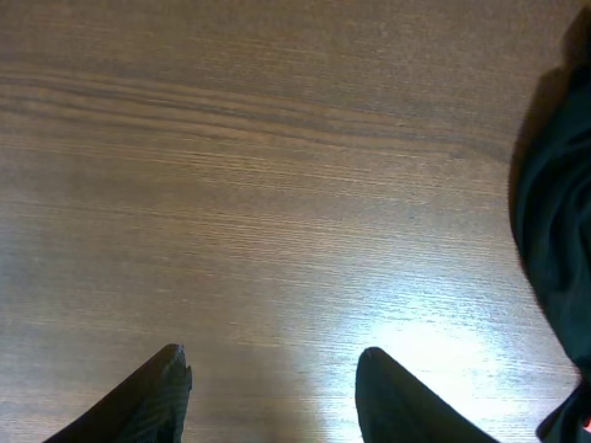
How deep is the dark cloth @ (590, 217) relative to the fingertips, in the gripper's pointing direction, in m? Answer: 0.234 m along the approach axis.
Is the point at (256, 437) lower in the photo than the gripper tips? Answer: Yes.
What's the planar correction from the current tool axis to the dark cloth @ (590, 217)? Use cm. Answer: It's 26.6 cm to the right and 6.4 cm down.
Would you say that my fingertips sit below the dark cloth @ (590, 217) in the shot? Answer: Yes.
